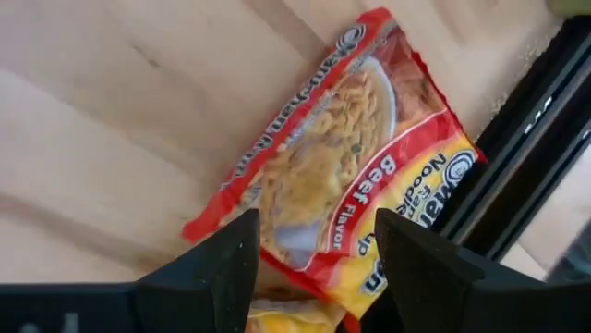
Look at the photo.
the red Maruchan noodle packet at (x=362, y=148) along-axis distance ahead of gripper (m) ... 0.031
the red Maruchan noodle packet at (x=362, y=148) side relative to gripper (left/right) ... right
